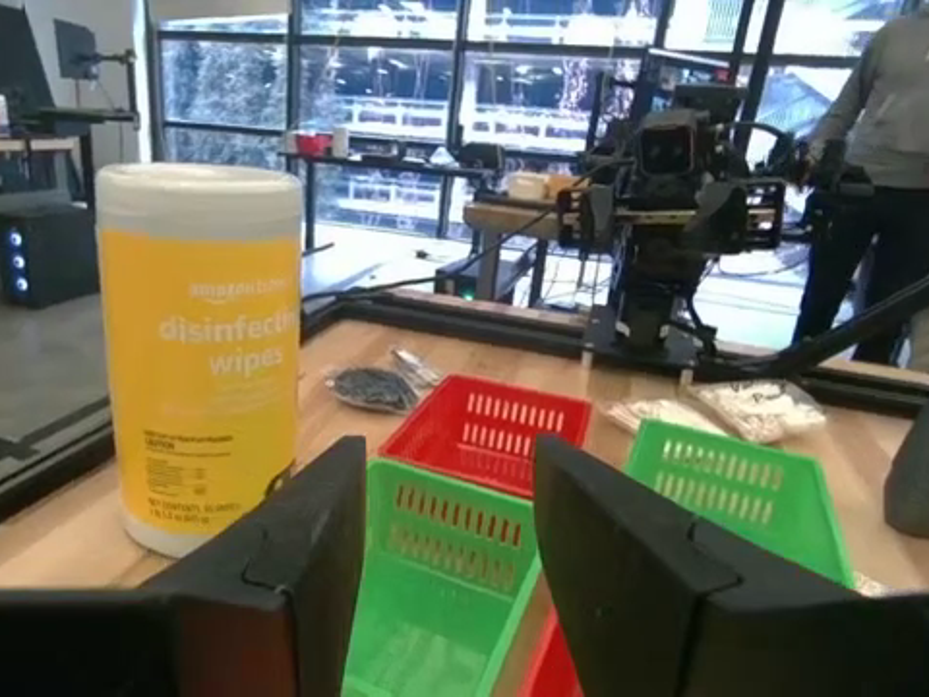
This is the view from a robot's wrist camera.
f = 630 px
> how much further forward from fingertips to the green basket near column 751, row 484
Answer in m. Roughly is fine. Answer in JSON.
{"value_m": 0.28}
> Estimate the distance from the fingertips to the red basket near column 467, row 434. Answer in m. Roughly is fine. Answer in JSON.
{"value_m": 0.40}
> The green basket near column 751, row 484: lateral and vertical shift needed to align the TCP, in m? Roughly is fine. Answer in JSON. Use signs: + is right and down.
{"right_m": 0.23, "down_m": 0.17}
